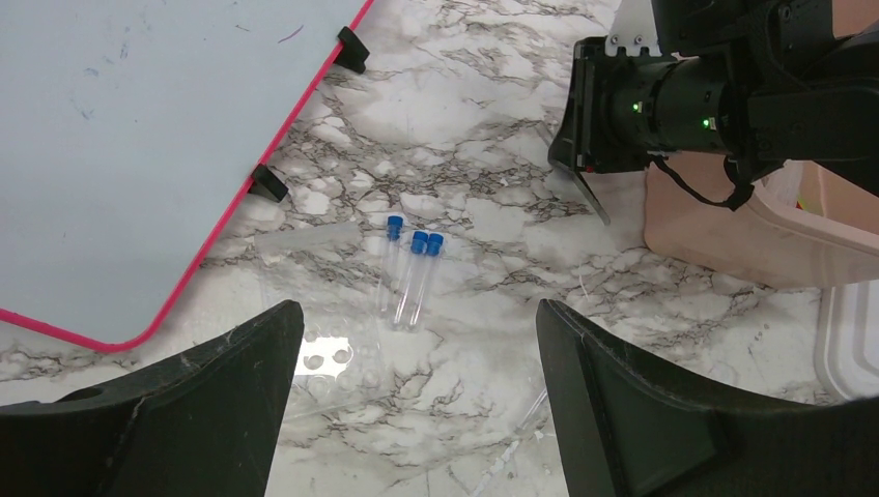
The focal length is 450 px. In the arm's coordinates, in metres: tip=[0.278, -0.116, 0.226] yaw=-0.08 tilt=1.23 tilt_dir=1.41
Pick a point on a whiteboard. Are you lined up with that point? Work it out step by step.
Whiteboard: at (153, 87)
Where the gripper would land, going straight down: (368, 372)
Offset right in the picture: about -0.153 m
Offset up in the picture: about 0.164 m
Picture right, in the arm's axes = (cos(yaw), sin(yaw)) = (cos(-0.08), sin(-0.08)) = (0.997, -0.080)
Picture up, in the arm's axes = (-sin(yaw), cos(yaw)) = (0.080, 0.997)
Move = offset right * picture right + offset up * picture up = -0.153 * (0.997, -0.080) + 0.164 * (0.080, 0.997) = (-0.139, 0.176) m
New position = tip + move = (0.278, -0.116) + (-0.139, 0.176) = (0.139, 0.060) m
Distance to move = sqrt((-0.139)^2 + 0.176^2) = 0.224 m
Lined up (within 0.02 m)? 0.224 >= 0.02, so no
